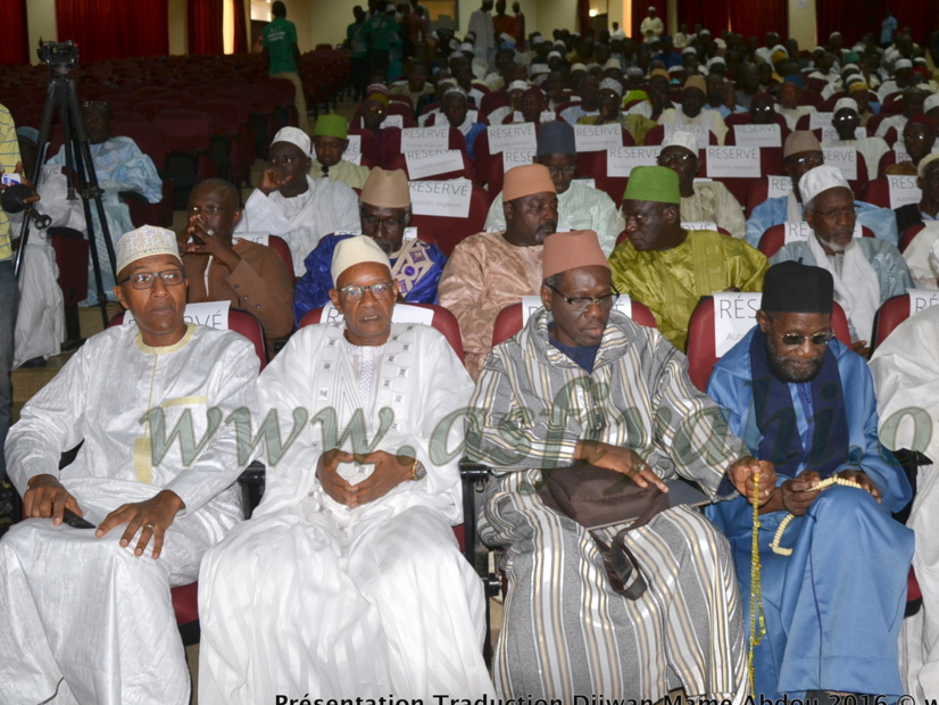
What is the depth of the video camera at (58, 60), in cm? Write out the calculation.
Edges: (37, 55), (79, 55)
Real size ~ 17.7 cm
Size in the image = 79 - 37 = 42 px
Focal length ~ 1000 px
Distance from the camera = focal length * real size / size in the image = 1000 * 17.7 / 42 = 421.4 cm
